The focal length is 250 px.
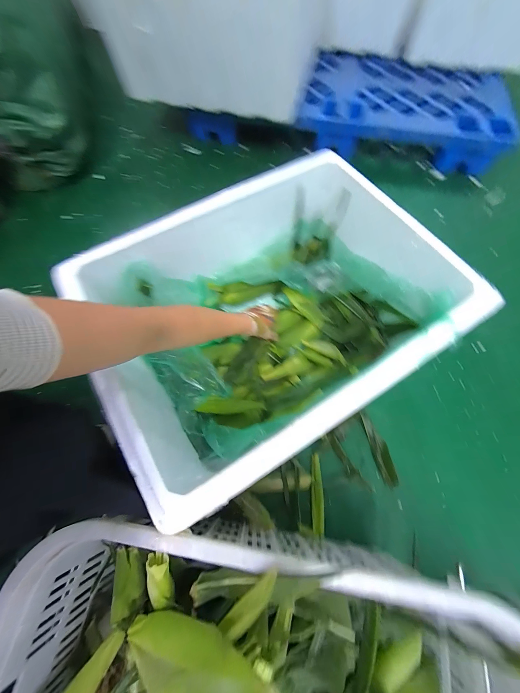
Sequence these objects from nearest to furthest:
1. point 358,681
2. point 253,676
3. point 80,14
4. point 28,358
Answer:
point 28,358 < point 253,676 < point 358,681 < point 80,14

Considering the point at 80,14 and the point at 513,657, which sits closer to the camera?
the point at 513,657

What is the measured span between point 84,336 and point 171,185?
0.927 metres

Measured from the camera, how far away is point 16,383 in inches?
7.65

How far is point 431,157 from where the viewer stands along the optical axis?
38.61 inches

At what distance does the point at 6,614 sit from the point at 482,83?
1.930 m

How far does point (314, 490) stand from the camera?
1.847 feet

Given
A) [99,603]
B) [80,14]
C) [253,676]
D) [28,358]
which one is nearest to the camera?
[28,358]

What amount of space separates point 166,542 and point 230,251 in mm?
514

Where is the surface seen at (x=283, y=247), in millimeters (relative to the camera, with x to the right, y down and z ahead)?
(59, -253, 638)

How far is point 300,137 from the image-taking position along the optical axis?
3.172 feet

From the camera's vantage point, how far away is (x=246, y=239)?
55.7 cm

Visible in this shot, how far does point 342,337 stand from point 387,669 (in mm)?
548

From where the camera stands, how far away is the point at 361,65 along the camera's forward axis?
1.009 meters

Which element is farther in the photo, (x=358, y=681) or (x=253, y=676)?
(x=358, y=681)

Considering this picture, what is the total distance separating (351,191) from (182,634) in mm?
771

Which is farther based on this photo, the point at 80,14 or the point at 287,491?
the point at 80,14

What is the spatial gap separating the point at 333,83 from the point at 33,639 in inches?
65.46

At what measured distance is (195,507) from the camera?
0.292 meters

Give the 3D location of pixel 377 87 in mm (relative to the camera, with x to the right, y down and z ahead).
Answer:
(467, -1029, 992)

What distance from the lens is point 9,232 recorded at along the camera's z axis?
0.801 meters

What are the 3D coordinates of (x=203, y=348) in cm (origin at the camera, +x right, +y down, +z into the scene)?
(-13.9, 0.6, 61.2)

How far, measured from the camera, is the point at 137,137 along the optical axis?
40.88 inches
